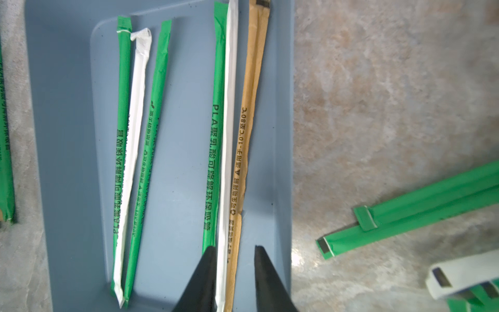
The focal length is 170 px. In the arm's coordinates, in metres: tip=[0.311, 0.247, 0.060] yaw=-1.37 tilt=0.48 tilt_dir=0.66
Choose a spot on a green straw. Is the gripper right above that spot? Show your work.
Green straw: at (162, 56)
Going straight down, the gripper lands at: (253, 222)
Error right in the image ≈ -0.072 m
Error up in the image ≈ 0.122 m
Image right, in the arm's axes = (cos(yaw), sin(yaw)) = (cos(-1.37), sin(-1.37)) = (0.199, -0.980)
Image up, in the arm's axes = (-sin(yaw), cos(yaw)) = (0.980, 0.199)
Move = error right · image right + error up · image up = -0.072 · (0.199, -0.980) + 0.122 · (0.980, 0.199) = (0.105, 0.095) m
Target = tip + move = (0.311, 0.247) + (0.105, 0.095) = (0.416, 0.342) m
Length of the move = √(0.105² + 0.095²) = 0.142 m
Lined up (within 0.02 m)? 0.142 ≥ 0.02, so no
